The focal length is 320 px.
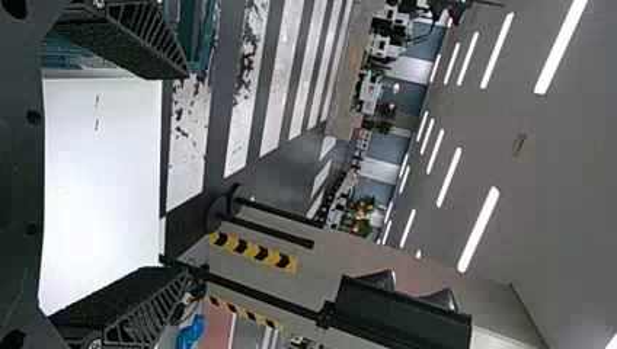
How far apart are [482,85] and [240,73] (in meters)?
5.034

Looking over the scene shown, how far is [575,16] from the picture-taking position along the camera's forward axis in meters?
3.148

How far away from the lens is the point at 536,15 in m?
4.192

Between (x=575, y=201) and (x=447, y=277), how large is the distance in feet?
3.791

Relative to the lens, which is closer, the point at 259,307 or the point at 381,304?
the point at 381,304

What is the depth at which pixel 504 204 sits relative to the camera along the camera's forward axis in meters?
3.527

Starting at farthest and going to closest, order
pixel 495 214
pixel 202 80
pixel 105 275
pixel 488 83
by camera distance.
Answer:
pixel 488 83 → pixel 495 214 → pixel 202 80 → pixel 105 275

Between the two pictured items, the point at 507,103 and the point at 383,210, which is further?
the point at 383,210

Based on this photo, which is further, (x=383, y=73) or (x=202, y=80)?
(x=383, y=73)

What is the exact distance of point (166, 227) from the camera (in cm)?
206.6

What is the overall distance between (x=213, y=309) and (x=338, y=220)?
722.8 centimetres

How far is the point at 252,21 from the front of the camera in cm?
238.9

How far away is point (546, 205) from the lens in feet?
8.987

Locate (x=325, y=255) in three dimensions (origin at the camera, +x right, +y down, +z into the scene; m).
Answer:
(0.146, 0.727, 2.788)

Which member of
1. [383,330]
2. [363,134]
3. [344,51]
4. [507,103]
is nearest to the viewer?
[383,330]

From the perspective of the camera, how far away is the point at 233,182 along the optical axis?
291.1cm

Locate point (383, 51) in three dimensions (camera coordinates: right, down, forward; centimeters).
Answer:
(201.1, -327.4, 846.4)

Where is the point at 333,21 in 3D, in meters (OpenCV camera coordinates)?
(0.380, -2.290, 4.727)

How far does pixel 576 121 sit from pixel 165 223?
11.040 feet

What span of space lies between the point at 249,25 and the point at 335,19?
290.7 cm

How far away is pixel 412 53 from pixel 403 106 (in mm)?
2289

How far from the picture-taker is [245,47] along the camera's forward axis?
7.847 feet

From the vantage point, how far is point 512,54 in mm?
4619
